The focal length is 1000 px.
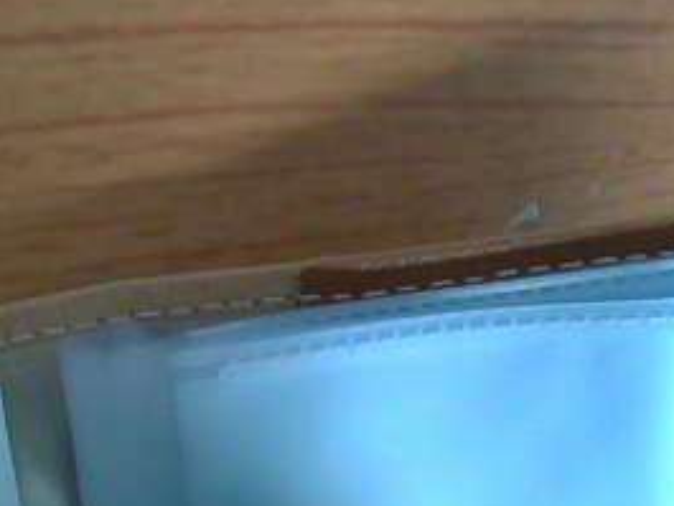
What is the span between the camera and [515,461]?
0.112m

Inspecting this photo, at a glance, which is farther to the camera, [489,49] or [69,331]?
[489,49]

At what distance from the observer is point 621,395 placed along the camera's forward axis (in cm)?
11.9

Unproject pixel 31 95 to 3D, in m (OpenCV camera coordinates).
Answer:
(-0.028, -0.014, 0.089)

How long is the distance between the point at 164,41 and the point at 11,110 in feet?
0.053

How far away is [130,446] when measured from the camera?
0.092m

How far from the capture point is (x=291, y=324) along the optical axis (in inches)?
3.90

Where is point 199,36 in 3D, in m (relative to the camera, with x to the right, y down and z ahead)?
(-0.013, -0.021, 0.097)

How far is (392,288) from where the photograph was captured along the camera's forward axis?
108 mm

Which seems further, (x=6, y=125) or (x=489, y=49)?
(x=489, y=49)

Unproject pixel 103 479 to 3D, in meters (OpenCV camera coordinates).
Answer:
(-0.022, 0.022, 0.092)

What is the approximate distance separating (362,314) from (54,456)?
34 mm

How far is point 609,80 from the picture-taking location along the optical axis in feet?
0.409

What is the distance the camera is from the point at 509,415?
0.365ft

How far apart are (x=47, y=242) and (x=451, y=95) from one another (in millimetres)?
48

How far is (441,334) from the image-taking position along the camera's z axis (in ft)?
0.346

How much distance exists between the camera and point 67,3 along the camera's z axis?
90 mm

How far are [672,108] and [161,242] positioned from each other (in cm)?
6.9
